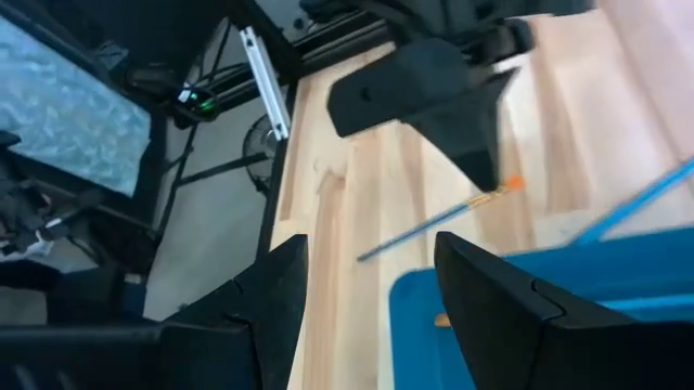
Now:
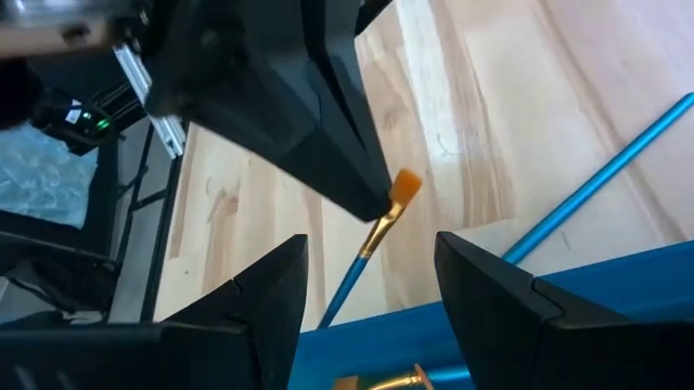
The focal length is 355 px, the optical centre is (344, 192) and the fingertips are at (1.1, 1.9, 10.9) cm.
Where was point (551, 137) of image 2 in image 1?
[623, 152]
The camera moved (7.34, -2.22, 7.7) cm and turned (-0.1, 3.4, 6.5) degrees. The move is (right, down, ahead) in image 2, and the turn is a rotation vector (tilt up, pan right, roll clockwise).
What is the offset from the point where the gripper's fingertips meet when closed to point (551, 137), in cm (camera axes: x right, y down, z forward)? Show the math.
In image 1: (623, 152)
Lens distortion: small, but the parallax is too slight for a reliable depth
Depth by eye ≈ 20.4 cm
Right of the camera = (x - centre x) · depth / focal length = (551 - 344) · 20.4 / 355 = 11.9 cm
Down from the camera = (y - centre y) · depth / focal length = (137 - 192) · 20.4 / 355 = -3.2 cm
Offset = (right, down, depth) - fingertips = (11.9, -3.2, 20.4) - (1.1, 1.9, 10.9) = (10.8, -5.1, 9.5) cm
Between the fingers? no
